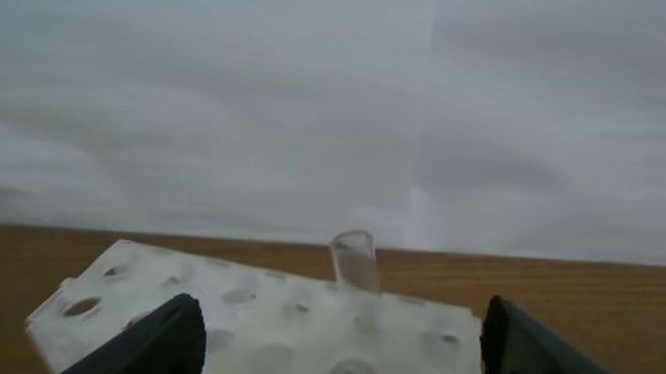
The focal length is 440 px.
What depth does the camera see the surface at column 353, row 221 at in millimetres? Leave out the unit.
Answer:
342
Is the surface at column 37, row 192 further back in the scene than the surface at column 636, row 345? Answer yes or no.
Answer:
Yes.
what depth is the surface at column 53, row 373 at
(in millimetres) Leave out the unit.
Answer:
265
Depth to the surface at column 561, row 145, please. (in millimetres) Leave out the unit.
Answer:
291
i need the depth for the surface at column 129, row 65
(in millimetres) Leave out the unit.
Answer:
304
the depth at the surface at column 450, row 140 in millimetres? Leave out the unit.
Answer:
298
